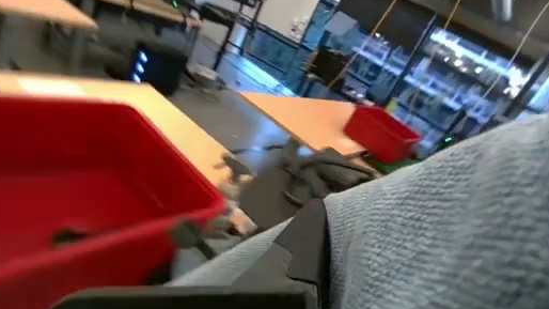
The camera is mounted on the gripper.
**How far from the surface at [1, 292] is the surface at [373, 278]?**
around 55.0cm

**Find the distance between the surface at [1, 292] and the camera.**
around 45.1cm

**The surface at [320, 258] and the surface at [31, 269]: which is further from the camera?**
the surface at [31, 269]

